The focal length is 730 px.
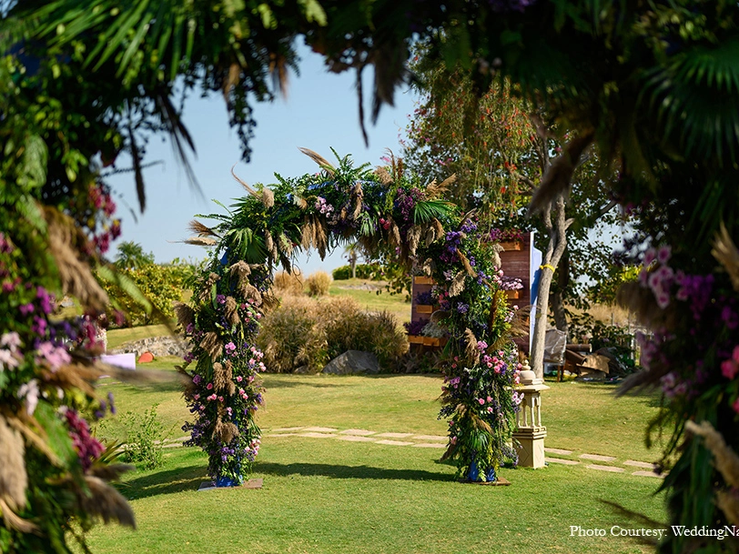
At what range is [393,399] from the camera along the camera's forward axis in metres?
13.0

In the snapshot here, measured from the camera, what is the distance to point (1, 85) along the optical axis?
7.46 ft

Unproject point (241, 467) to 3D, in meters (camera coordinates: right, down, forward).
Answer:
(-1.32, 1.96, 7.57)

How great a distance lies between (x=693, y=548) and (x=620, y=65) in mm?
1689

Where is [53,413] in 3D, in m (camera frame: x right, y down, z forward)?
(-1.04, 0.45, 2.41)

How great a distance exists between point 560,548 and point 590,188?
10.6ft

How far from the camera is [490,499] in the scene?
6868 millimetres

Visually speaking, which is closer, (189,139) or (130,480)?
(189,139)

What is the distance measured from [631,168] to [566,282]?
1621 centimetres

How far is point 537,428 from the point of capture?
8371mm

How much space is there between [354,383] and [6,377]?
43.8ft

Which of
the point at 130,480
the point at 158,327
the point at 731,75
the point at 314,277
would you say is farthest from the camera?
the point at 314,277

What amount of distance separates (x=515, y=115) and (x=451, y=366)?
6.75 m

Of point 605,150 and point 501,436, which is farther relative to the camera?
point 501,436

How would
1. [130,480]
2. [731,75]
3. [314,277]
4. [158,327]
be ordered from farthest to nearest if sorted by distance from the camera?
[314,277]
[158,327]
[130,480]
[731,75]

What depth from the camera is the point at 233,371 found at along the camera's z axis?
24.7 ft

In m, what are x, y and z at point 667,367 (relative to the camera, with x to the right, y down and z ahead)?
(1.11, 0.34, 2.72)

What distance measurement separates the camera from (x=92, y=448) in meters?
2.56

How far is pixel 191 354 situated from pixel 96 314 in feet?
16.7

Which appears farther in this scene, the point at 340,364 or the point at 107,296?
the point at 340,364

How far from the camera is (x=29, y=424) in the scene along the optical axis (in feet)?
7.70

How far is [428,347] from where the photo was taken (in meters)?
17.4

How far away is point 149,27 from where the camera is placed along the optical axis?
7.82ft
